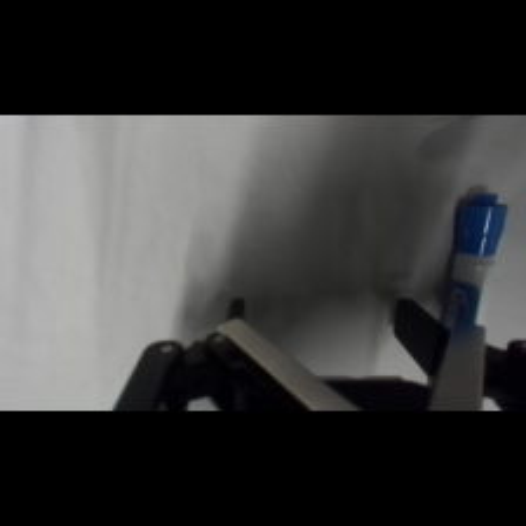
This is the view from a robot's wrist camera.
How long do you think the blue cap at (480, 221) is? Round it.
=> ~1 inch.
